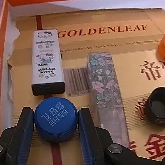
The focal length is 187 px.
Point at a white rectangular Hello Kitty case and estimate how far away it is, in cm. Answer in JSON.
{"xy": [47, 61], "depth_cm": 15.4}
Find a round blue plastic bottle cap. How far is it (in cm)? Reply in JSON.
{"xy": [55, 119], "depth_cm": 11.9}
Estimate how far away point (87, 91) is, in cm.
15.1
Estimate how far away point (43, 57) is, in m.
0.158
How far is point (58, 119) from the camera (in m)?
0.119
